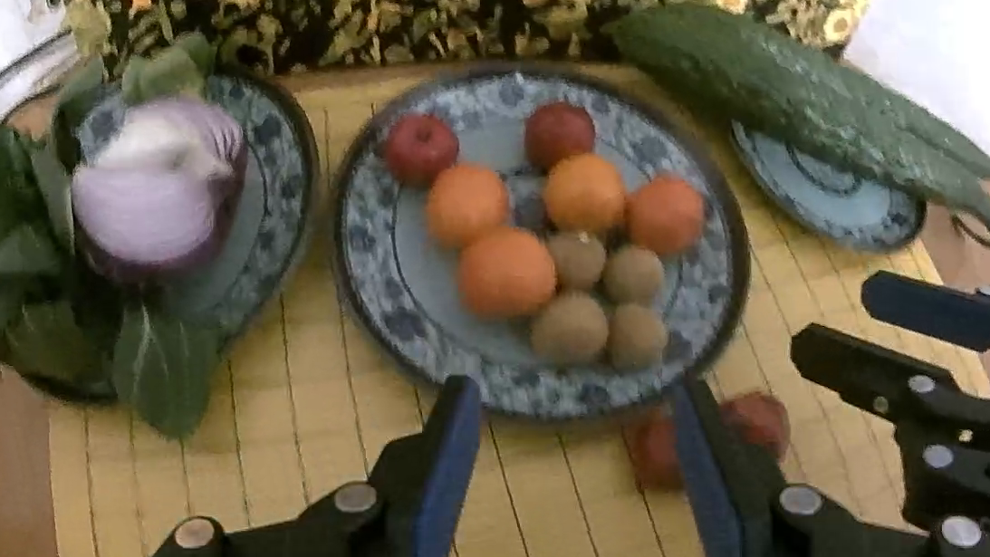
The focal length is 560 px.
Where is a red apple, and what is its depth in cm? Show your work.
Location: (422, 145)
Edge pixels: (390, 171), (447, 125)
Apparent size = sqrt((447 - 390)^2 + (171 - 125)^2) = 73 px
Real size: about 2.9 cm
Distance from the camera = focal length * real size / apparent size = 560 * 2.9 / 73 = 22.2 cm
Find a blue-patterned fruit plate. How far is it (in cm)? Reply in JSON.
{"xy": [865, 215], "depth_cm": 29.2}
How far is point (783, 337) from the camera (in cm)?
24.1
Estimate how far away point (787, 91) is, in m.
0.256
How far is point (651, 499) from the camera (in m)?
0.190
